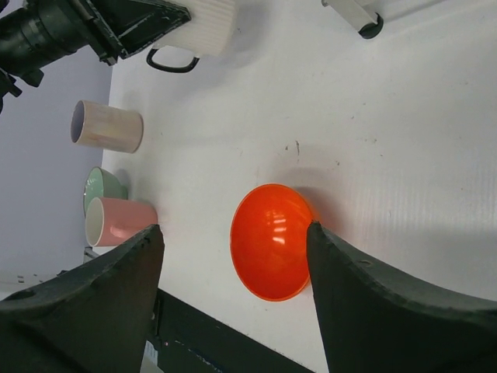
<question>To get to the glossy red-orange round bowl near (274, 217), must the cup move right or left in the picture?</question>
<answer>right</answer>
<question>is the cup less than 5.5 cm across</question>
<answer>no</answer>
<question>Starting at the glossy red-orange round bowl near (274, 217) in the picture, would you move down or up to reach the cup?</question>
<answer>up</answer>
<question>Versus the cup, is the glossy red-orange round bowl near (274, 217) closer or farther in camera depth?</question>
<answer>closer</answer>
